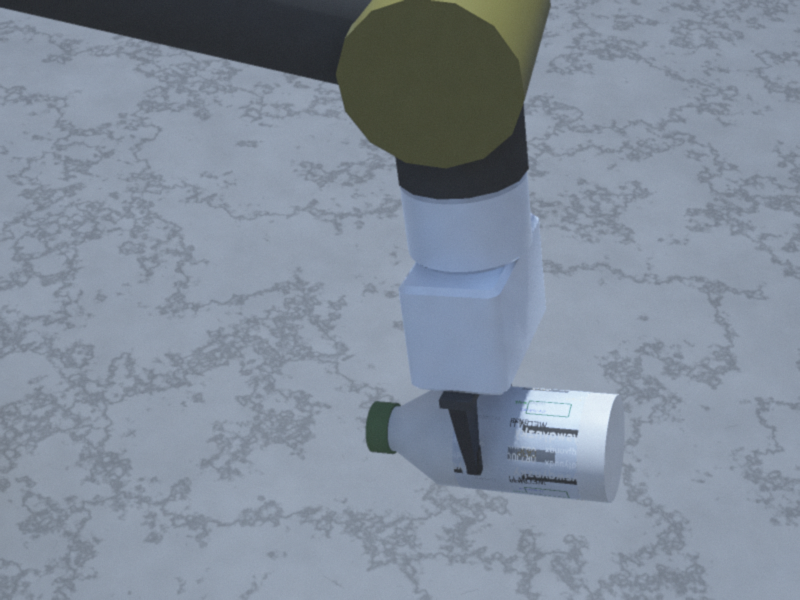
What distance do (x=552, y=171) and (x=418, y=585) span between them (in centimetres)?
52.8

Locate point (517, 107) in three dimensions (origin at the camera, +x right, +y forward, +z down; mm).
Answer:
(53, 592, -87)

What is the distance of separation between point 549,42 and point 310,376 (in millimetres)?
617

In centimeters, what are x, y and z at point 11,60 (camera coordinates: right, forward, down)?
(-42.2, 142.0, -26.0)

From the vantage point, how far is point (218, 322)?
1.097 metres

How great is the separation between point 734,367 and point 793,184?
29.2cm

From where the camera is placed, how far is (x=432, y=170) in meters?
0.631

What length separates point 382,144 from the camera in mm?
620

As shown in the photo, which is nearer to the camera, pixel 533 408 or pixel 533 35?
pixel 533 35

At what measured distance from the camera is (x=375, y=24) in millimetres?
581

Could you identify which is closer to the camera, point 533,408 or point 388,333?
point 533,408

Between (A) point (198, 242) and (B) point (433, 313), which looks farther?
(A) point (198, 242)

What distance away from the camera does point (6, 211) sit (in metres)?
1.208

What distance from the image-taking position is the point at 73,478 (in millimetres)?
958

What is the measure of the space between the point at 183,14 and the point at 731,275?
2.299 ft

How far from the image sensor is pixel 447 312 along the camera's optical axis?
2.140 feet

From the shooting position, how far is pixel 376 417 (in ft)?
2.465
